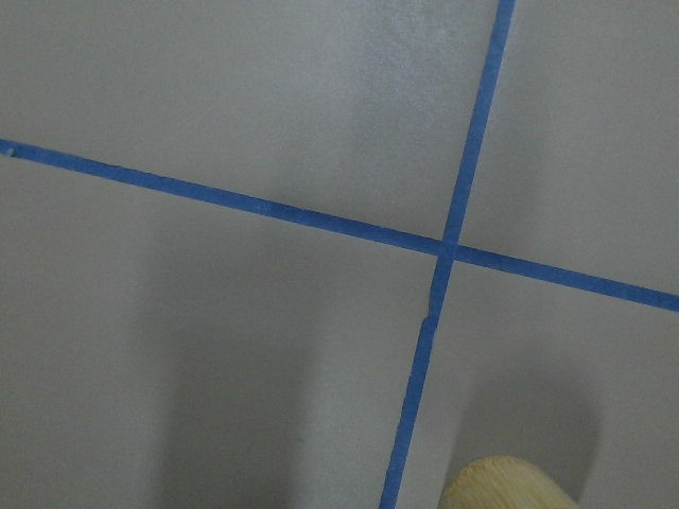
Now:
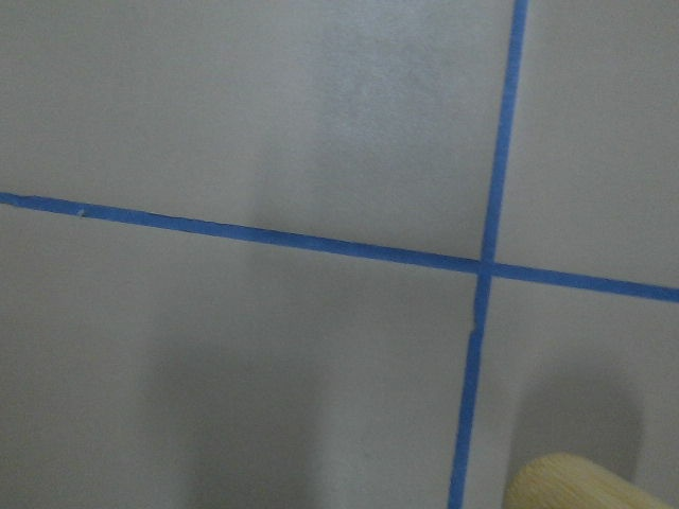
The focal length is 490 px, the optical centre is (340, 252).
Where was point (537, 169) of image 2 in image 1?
[517, 145]
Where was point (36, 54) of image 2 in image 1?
out of view
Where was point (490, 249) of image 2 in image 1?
[454, 231]
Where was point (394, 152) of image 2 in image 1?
[359, 113]
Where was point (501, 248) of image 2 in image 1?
[466, 231]
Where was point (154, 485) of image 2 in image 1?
[72, 451]
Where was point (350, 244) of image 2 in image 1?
[302, 212]
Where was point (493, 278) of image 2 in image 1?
[454, 262]
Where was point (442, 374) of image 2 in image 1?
[389, 362]
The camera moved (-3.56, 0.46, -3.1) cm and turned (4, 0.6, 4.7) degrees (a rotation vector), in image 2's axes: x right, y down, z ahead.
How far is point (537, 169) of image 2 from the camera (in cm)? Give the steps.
Match in image 1: (517, 145)
Lens distortion: small
With the camera's turn undone = (517, 145) rotated by (-4, -0.6, -4.7) degrees = (501, 167)
Parallax in x = 501 − 537 = -36 px
Pixels from centre = 501 − 340 = 161 px
Depth = (focal length × move right − pixels from centre × move ahead) / parallax = (490 × (-3.56) − 161 × (-3.1)) / (-36) = (-1744.4 − (-499.1)) / (-36) = -1245.3 / (-36) = 34.6 cm
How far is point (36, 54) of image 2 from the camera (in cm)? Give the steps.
Match in image 1: out of view, so can't triangulate
Estimated depth ≈ 35.9 cm
